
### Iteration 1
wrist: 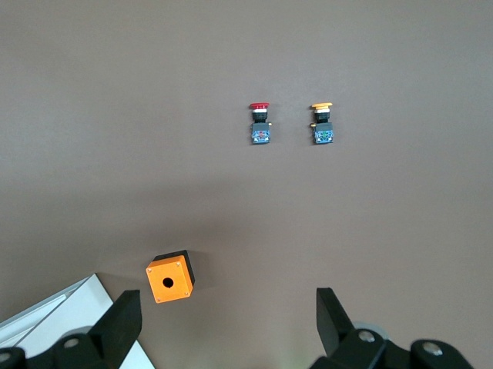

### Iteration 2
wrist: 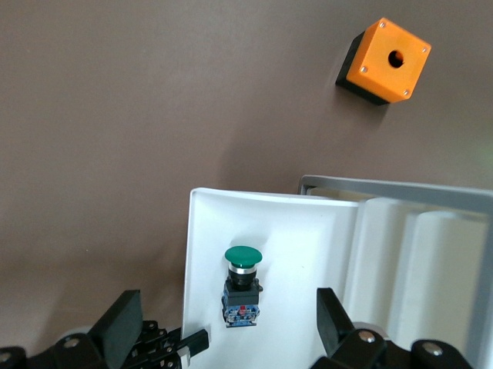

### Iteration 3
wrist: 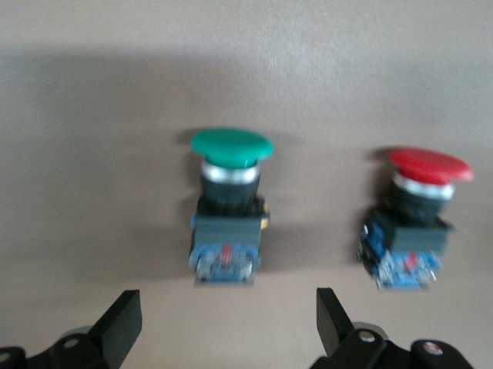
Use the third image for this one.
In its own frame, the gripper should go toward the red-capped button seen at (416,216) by 9.9 centimetres to the right and 4.4 centimetres up.
